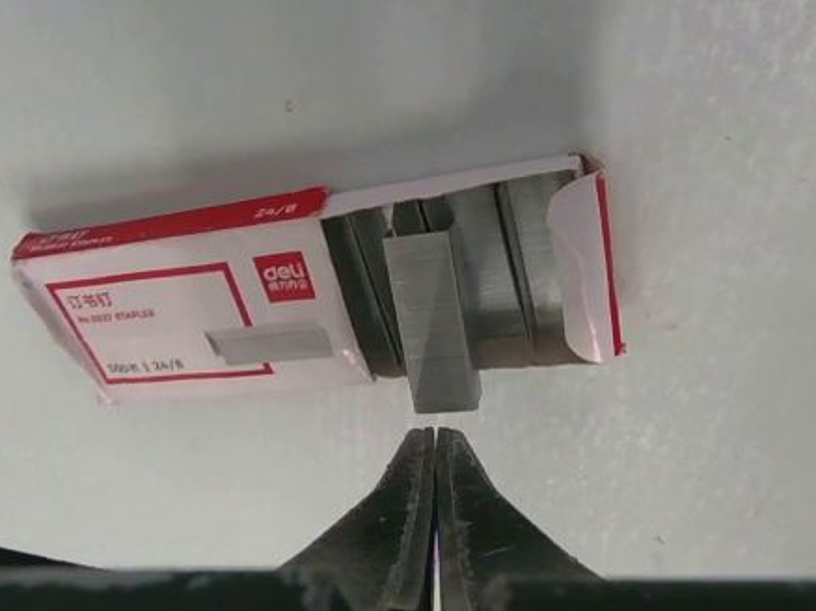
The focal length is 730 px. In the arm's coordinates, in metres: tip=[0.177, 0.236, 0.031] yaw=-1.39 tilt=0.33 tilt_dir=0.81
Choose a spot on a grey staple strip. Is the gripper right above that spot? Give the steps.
Grey staple strip: at (438, 323)
Going straight down, the gripper lands at: (443, 420)
Gap right in the picture ≈ -0.001 m
Gap up in the picture ≈ 0.025 m
Picture right, in the arm's axes = (cos(yaw), sin(yaw)) = (cos(-1.39), sin(-1.39)) = (0.180, -0.984)
Picture up, in the arm's axes = (-sin(yaw), cos(yaw)) = (0.984, 0.180)
Move = gap right * picture right + gap up * picture up = -0.001 * (0.180, -0.984) + 0.025 * (0.984, 0.180) = (0.024, 0.005) m
Goal = tip + move = (0.177, 0.236) + (0.024, 0.005) = (0.201, 0.241) m
Distance to move = sqrt(0.024^2 + 0.005^2) = 0.025 m
Lined up (within 0.02 m)? 0.025 >= 0.02, so no
